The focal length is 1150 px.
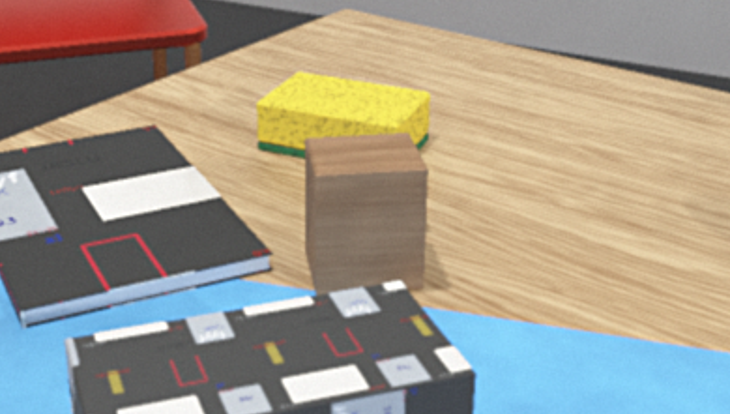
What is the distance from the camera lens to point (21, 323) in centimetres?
54.6

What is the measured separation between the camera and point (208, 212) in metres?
0.638

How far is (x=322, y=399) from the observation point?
377 millimetres

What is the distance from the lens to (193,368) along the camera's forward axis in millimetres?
390

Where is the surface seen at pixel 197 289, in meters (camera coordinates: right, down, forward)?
(-0.085, 0.042, 0.585)

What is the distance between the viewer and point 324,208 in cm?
56.0

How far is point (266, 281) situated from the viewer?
0.594 m

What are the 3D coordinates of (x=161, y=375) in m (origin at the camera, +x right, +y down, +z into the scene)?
(-0.068, 0.056, 0.386)

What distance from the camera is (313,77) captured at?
0.766 m

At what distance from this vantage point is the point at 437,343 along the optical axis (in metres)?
0.408
